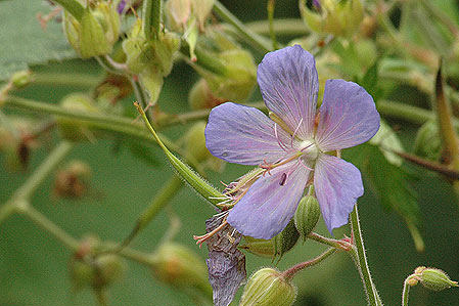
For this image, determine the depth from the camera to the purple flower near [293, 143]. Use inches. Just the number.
10

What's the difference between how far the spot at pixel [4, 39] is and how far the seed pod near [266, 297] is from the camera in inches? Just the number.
4

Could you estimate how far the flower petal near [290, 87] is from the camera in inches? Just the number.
10

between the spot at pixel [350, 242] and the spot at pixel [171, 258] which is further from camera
spot at pixel [171, 258]

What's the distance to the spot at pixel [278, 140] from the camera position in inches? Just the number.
10

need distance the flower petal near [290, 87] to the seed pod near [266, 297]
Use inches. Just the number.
2

